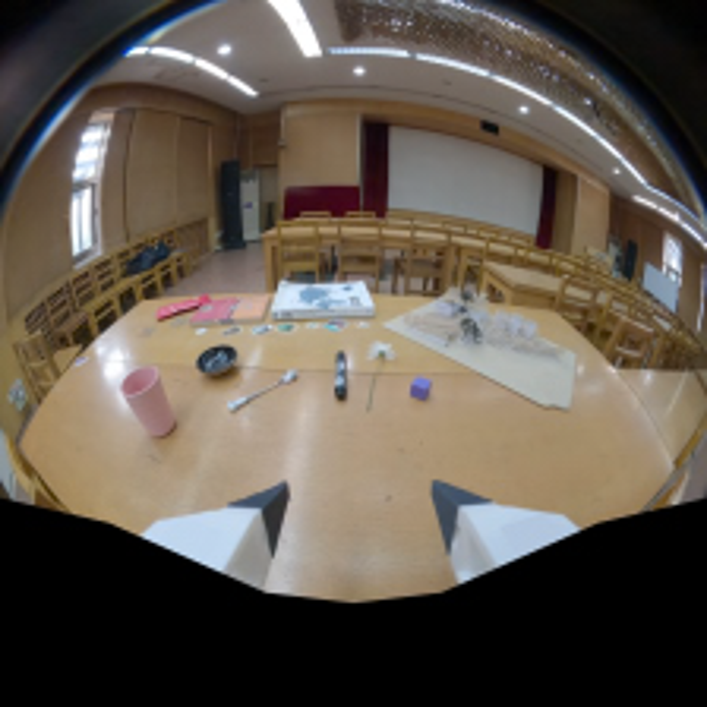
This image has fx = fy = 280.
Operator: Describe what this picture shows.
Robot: A wide-angle view of a wooden table holding various small items, with gripper jaws in front and a hall with rows of wooden chairs and a large white screen behind.
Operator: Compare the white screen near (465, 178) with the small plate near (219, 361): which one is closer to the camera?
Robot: the small plate
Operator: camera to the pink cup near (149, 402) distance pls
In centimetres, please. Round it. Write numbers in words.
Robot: thirty-three centimetres
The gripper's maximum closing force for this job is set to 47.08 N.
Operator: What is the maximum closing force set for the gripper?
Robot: The maximum closing force is set to 47.08 N.
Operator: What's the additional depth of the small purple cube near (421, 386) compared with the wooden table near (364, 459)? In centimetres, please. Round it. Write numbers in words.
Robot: eleven centimetres
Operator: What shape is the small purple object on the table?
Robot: A cube
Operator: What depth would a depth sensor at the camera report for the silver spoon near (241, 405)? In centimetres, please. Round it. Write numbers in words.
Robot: forty-six centimetres
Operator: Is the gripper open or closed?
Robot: The gripper is open.
